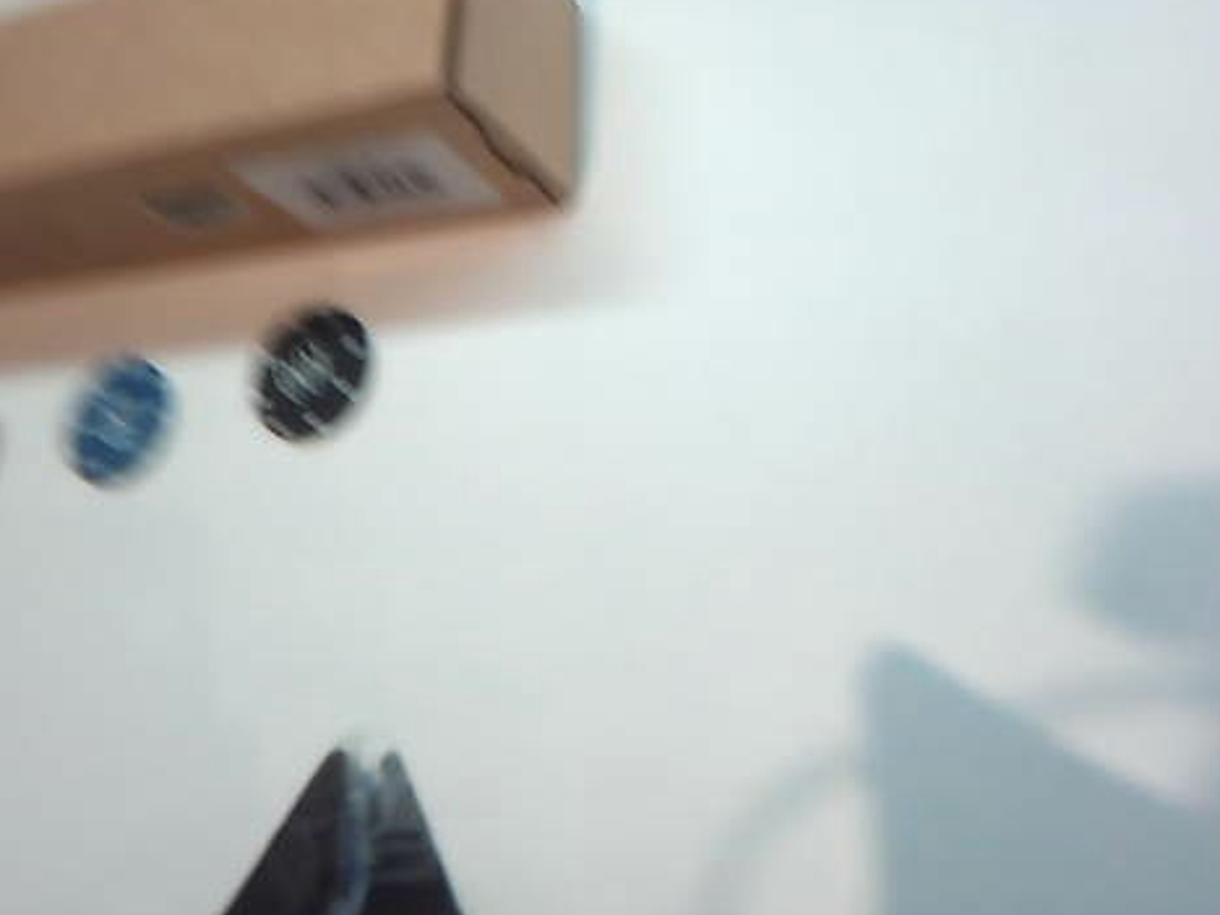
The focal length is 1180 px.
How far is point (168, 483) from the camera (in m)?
0.331
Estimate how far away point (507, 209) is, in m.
0.311
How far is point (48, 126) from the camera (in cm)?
31.1
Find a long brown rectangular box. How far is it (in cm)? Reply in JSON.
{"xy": [149, 102], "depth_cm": 29.6}
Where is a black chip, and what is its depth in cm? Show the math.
Location: (311, 371)
Endpoints: (314, 308), (314, 439)
Size in pixels = 439 - 308 = 131 px
Real size ≈ 3.7 cm
Depth = focal length · real size / size in pixels = 1180 · 3.7 / 131 = 33.3 cm
